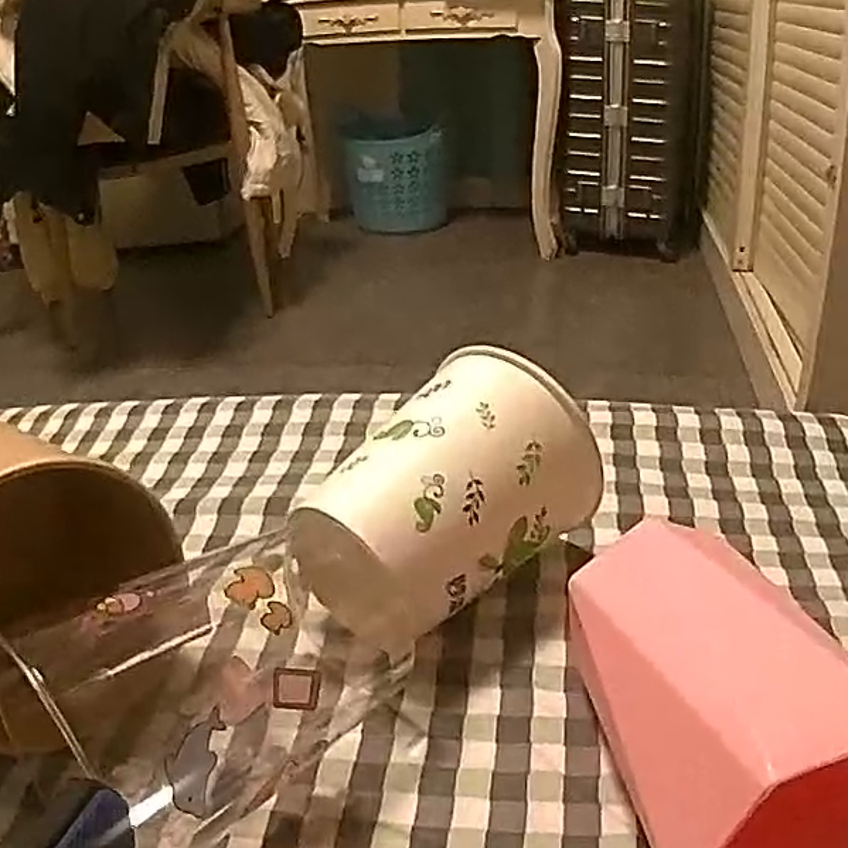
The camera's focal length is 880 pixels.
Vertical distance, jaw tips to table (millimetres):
79
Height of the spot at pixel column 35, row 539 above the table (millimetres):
52
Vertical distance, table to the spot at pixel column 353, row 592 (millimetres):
38
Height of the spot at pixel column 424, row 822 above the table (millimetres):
0
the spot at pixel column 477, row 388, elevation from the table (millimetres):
65
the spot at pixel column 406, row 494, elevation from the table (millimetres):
52
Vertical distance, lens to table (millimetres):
184
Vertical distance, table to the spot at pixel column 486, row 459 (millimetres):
54
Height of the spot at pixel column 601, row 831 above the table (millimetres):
0
